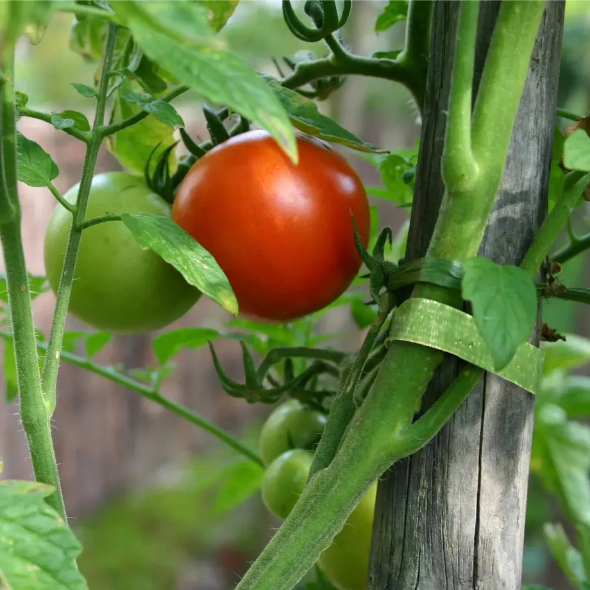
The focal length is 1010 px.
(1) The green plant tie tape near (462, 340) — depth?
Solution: 0.319 meters
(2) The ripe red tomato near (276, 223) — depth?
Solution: 0.360 meters
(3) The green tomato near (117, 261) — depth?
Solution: 0.381 meters
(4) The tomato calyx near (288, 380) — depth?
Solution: 0.446 meters
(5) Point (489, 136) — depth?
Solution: 0.313 meters
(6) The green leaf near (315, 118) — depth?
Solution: 0.364 meters
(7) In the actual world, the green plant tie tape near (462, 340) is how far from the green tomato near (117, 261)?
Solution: 0.138 meters
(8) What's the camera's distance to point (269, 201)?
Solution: 0.359 meters
